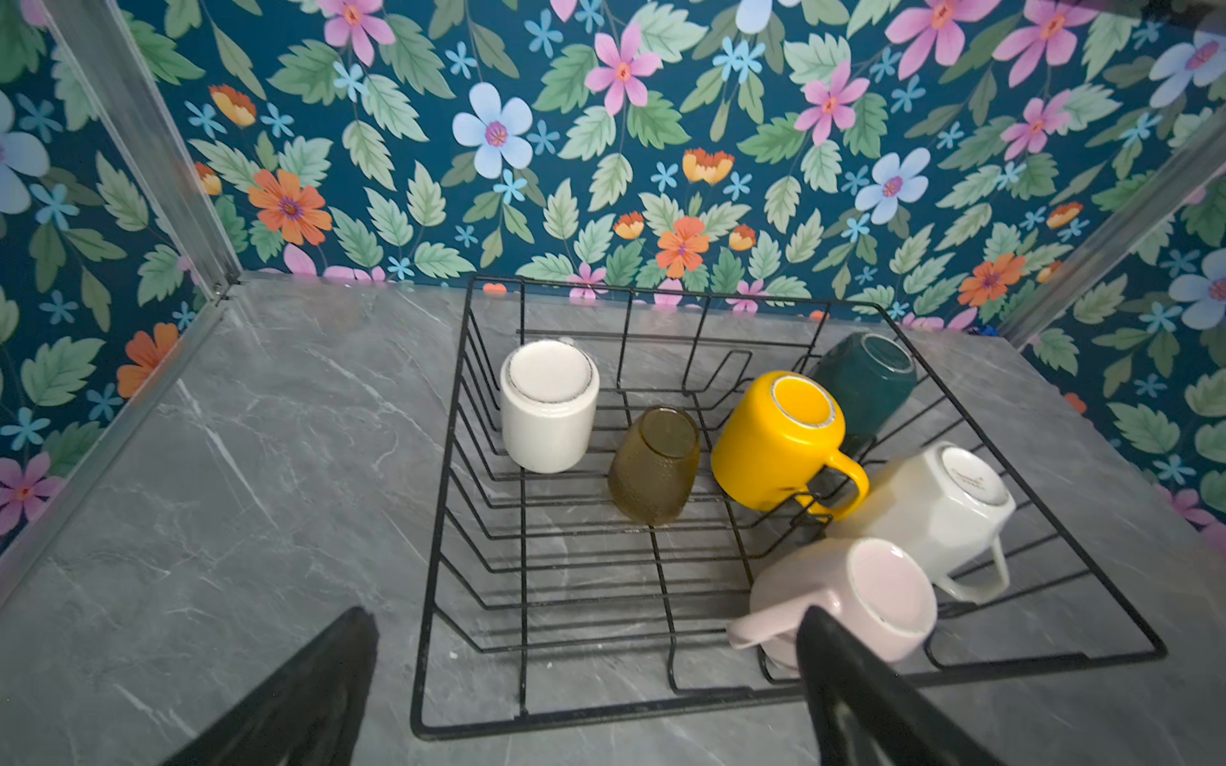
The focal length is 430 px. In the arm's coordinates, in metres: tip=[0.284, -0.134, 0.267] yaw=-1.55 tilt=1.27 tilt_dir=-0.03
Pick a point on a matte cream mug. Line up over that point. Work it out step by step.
Matte cream mug: at (546, 404)
Going straight down, the gripper lands: below the picture
Error right in the picture ~ -0.014 m
Error up in the picture ~ 0.196 m
Picture right, in the arm's axes = (cos(yaw), sin(yaw)) = (cos(-1.55), sin(-1.55)) = (0.021, -1.000)
Picture up, in the arm's axes = (-sin(yaw), cos(yaw)) = (1.000, 0.021)
Move = error right * picture right + error up * picture up = -0.014 * (0.021, -1.000) + 0.196 * (1.000, 0.021) = (0.196, 0.018) m
New position = tip + move = (0.284, -0.134) + (0.196, 0.018) = (0.480, -0.116) m
Length of the move = sqrt(0.196**2 + 0.018**2) = 0.197 m
Lined up already (within 0.02 m)? 0.197 >= 0.02, so no
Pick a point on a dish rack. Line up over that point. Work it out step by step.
Dish rack: at (571, 549)
Going straight down, the gripper lands: below the picture
Error right in the picture ~ 0.021 m
Error up in the picture ~ 0.137 m
Picture right, in the arm's axes = (cos(yaw), sin(yaw)) = (cos(-1.55), sin(-1.55)) = (0.021, -1.000)
Picture up, in the arm's axes = (-sin(yaw), cos(yaw)) = (1.000, 0.021)
Move = error right * picture right + error up * picture up = 0.021 * (0.021, -1.000) + 0.137 * (1.000, 0.021) = (0.137, -0.018) m
New position = tip + move = (0.284, -0.134) + (0.137, -0.018) = (0.421, -0.152) m
Length of the move = sqrt(0.137**2 + (-0.018)**2) = 0.138 m
Lined up already (within 0.02 m)? 0.138 >= 0.02, so no
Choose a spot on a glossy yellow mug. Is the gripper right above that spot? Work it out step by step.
Glossy yellow mug: at (777, 438)
Going straight down, the gripper lands: below the picture
Error right in the picture ~ 0.166 m
Error up in the picture ~ 0.178 m
Picture right, in the arm's axes = (cos(yaw), sin(yaw)) = (cos(-1.55), sin(-1.55)) = (0.021, -1.000)
Picture up, in the arm's axes = (-sin(yaw), cos(yaw)) = (1.000, 0.021)
Move = error right * picture right + error up * picture up = 0.166 * (0.021, -1.000) + 0.178 * (1.000, 0.021) = (0.181, -0.162) m
New position = tip + move = (0.284, -0.134) + (0.181, -0.162) = (0.465, -0.296) m
Length of the move = sqrt(0.181**2 + (-0.162)**2) = 0.243 m
Lined up (within 0.02 m)? 0.243 >= 0.02, so no
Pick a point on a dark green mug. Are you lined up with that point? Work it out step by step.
Dark green mug: at (861, 378)
Going straight down, the gripper lands: below the picture
Error right in the picture ~ 0.257 m
Error up in the picture ~ 0.239 m
Picture right, in the arm's axes = (cos(yaw), sin(yaw)) = (cos(-1.55), sin(-1.55)) = (0.021, -1.000)
Picture up, in the arm's axes = (-sin(yaw), cos(yaw)) = (1.000, 0.021)
Move = error right * picture right + error up * picture up = 0.257 * (0.021, -1.000) + 0.239 * (1.000, 0.021) = (0.244, -0.252) m
New position = tip + move = (0.284, -0.134) + (0.244, -0.252) = (0.528, -0.386) m
Length of the move = sqrt(0.244**2 + (-0.252)**2) = 0.351 m
Lined up (within 0.02 m)? 0.351 >= 0.02, so no
